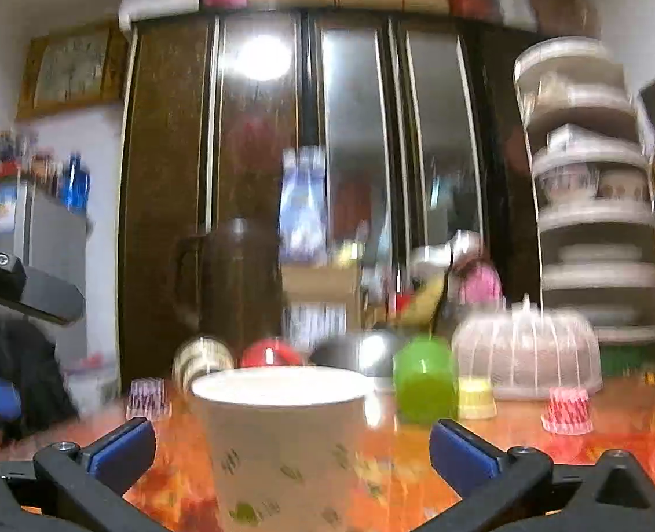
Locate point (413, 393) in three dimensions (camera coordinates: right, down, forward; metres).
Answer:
(0.079, 0.114, 0.375)

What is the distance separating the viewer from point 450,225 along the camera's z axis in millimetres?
1383

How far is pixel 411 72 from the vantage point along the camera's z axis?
1.43m

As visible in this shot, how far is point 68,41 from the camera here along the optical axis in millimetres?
1894

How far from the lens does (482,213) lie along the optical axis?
4.504 ft

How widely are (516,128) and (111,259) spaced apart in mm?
1775

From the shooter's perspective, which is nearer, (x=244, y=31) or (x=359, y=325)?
(x=359, y=325)

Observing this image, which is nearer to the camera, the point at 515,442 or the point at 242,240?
the point at 515,442

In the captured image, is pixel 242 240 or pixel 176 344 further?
pixel 176 344

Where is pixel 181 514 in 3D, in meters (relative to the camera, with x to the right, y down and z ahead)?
(-0.079, 0.136, 0.199)

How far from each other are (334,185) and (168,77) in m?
0.71

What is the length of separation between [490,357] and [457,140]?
3.626 ft

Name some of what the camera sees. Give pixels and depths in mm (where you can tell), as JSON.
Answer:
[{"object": "orange flowered table", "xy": [647, 454], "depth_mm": 239}, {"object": "metal bowl", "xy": [357, 352], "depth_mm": 606}, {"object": "brown jug", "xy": [235, 279], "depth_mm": 681}, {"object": "tiered dish rack", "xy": [595, 245], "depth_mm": 613}, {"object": "green cup", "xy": [424, 378], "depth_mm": 374}, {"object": "white mesh food cover", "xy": [524, 350]}]

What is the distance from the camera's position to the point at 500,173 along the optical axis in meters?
1.39

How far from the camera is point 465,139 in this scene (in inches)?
55.50

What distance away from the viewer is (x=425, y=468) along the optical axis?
270mm

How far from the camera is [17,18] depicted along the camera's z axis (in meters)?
1.69

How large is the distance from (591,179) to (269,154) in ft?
3.28
